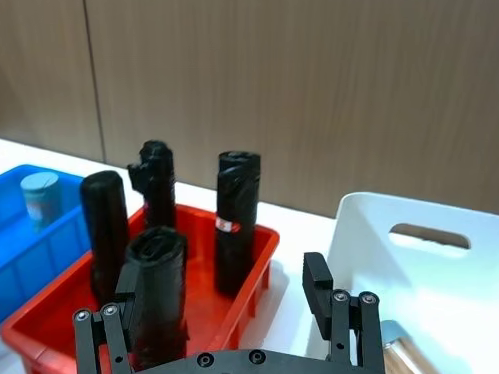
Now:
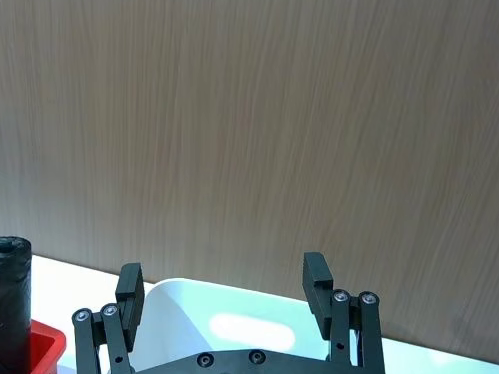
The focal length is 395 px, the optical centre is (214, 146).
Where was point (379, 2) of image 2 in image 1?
out of view
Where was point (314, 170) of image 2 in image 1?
[480, 108]
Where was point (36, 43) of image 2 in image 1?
[233, 16]
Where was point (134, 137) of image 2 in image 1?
[311, 88]
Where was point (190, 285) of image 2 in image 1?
[374, 198]
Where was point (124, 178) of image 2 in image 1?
[300, 124]
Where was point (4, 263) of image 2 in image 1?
[248, 166]
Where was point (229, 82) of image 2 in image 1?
[401, 35]
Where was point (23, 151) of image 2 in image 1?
[214, 106]
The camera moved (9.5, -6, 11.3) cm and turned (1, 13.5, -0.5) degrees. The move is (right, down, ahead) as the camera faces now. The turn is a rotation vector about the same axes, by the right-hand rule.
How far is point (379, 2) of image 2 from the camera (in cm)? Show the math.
In image 1: out of view, so can't triangulate
Depth by eye ≈ 34.4 cm
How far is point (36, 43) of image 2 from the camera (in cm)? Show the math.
In image 1: (233, 16)
Lens distortion: small
With the camera's turn undone = (233, 16) rotated by (-1, -13.5, 0.5) degrees = (140, 21)
Disparity in x = 140 - 36 = 104 px
Pixels from centre = 140 - 214 = -74 px
Depth = (focal length · move right - pixels from centre · move ahead) / disparity = (395 · 9.5 - (-74) · 11.3) / 104 = (3752.5 - (-836.2)) / 104 = 4588.7 / 104 = 44.1 cm
